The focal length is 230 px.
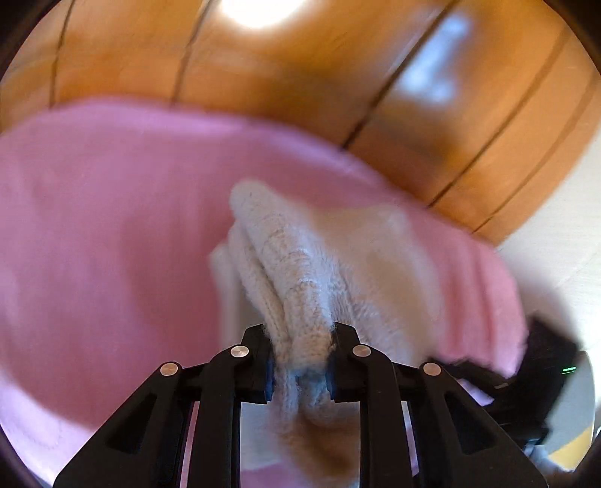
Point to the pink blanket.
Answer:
(94, 225)

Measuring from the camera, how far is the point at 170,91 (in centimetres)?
32.7

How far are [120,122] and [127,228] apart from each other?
249 millimetres

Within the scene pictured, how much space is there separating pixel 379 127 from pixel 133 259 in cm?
51.9

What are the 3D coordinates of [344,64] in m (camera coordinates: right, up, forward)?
(0.089, 0.352, 0.326)

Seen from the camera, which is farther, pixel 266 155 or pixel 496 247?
pixel 496 247

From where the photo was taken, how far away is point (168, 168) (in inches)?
10.66

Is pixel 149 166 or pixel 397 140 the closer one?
pixel 149 166

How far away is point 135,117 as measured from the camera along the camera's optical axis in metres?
0.294

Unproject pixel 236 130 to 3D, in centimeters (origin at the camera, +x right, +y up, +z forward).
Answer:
(-11.4, 22.3, 37.8)

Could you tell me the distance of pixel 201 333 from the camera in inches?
7.36

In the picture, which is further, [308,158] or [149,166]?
[308,158]

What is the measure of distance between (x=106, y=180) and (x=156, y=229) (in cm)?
11.6

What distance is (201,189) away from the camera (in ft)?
0.912

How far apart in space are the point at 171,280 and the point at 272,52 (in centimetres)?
40.6

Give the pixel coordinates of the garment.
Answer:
(301,270)

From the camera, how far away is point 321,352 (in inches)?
3.35

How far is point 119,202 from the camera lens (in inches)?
8.34

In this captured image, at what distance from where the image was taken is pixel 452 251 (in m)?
0.542
